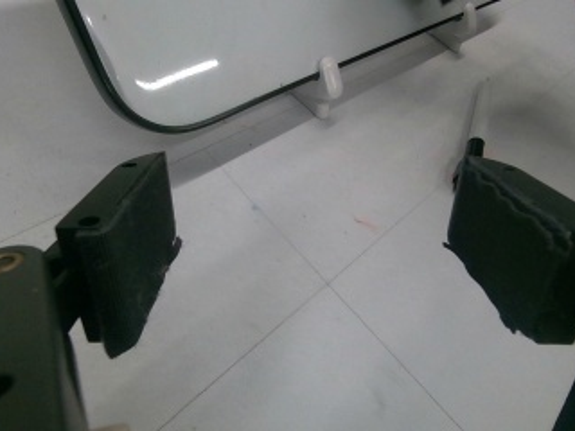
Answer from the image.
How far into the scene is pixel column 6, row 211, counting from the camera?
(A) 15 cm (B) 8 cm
A

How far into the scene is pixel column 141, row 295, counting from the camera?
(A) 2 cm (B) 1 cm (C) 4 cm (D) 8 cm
D

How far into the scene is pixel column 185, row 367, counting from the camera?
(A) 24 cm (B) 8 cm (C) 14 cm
C

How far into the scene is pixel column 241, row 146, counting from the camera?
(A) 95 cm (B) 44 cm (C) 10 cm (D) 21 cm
D

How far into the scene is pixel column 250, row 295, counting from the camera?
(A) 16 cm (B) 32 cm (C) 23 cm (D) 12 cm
A

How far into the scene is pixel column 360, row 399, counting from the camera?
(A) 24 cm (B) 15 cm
B

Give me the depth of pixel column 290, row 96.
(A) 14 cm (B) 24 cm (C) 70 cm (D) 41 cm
B

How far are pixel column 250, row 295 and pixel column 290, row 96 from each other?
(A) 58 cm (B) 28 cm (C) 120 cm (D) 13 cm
D

